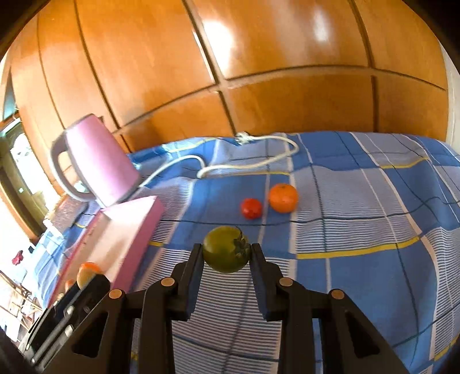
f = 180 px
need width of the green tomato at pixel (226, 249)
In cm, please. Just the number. 3.1
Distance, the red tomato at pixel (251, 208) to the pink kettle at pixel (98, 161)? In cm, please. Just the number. 35.8
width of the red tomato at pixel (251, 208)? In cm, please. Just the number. 2.9
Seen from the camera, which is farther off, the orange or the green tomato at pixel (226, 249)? orange
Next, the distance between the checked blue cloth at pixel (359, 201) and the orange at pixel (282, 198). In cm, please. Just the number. 11.3
